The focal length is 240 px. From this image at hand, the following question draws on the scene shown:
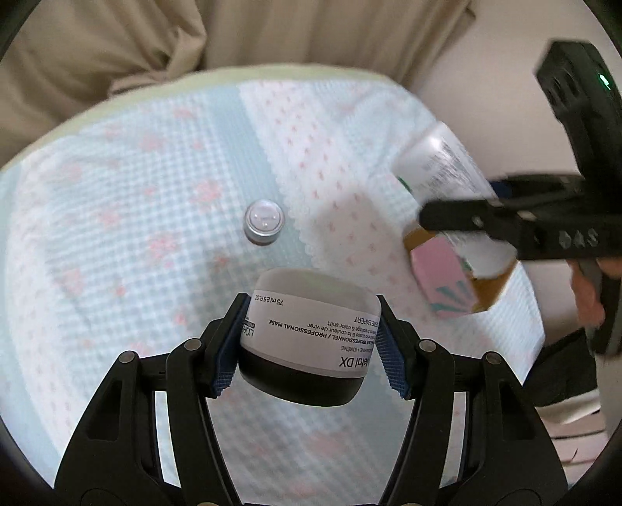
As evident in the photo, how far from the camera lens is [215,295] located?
0.288 metres

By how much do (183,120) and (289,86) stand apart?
0.274 m

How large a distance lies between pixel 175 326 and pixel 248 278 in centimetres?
12.1

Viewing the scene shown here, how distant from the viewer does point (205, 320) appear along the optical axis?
270 mm

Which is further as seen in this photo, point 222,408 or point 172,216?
point 172,216

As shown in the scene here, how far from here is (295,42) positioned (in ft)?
1.759

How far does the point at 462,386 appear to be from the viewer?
0.192 ft

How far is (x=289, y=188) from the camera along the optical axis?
0.393 m

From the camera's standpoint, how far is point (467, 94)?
2.131ft

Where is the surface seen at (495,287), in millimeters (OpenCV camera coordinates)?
(328, 79, 329)

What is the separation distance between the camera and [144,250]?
26.7 cm

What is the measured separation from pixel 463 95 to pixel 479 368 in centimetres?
101.7

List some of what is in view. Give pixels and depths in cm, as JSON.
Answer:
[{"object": "dark lid", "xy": [299, 381], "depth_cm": 6.8}, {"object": "single patterned cloth", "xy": [136, 233], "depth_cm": 27.2}]

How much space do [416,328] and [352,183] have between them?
0.954 feet

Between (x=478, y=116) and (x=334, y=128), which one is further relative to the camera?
(x=478, y=116)

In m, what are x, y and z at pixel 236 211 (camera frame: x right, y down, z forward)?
(-0.110, -0.046, 0.344)

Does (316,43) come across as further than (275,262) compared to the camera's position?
Yes

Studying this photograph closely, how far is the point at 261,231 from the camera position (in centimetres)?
32.8
